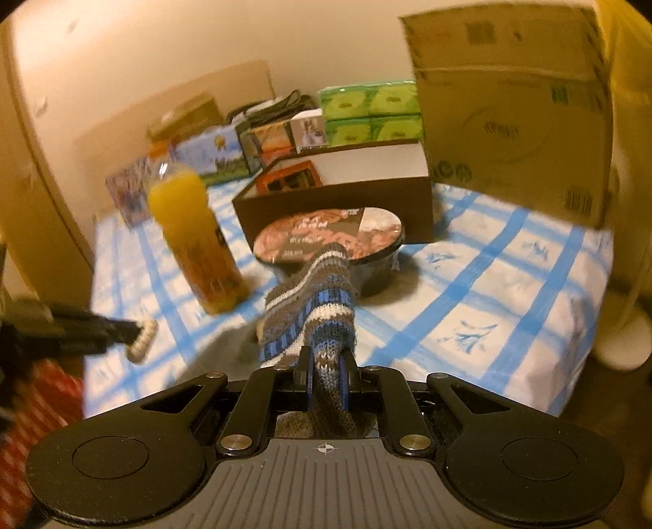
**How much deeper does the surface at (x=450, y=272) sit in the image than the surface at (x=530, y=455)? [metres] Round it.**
0.37 metres farther.

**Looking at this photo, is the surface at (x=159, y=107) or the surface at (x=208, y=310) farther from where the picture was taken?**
That's the surface at (x=159, y=107).

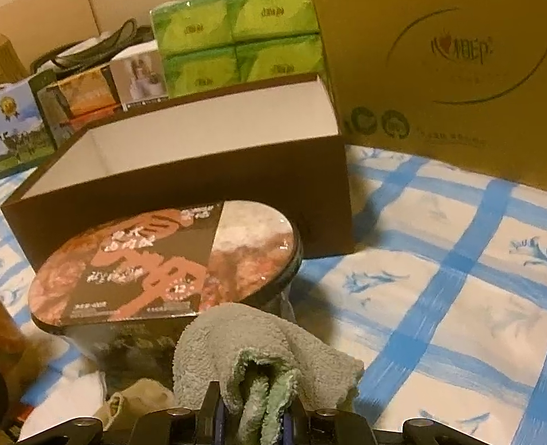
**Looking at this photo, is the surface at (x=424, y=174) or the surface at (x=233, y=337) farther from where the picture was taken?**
That's the surface at (x=424, y=174).

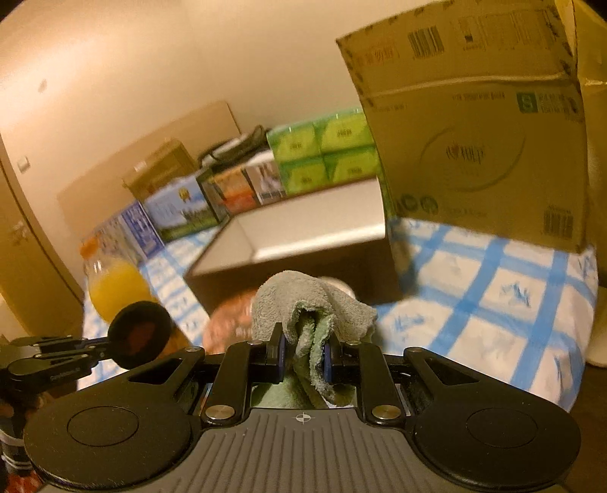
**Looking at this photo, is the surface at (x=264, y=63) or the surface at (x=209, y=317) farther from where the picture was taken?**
That's the surface at (x=264, y=63).

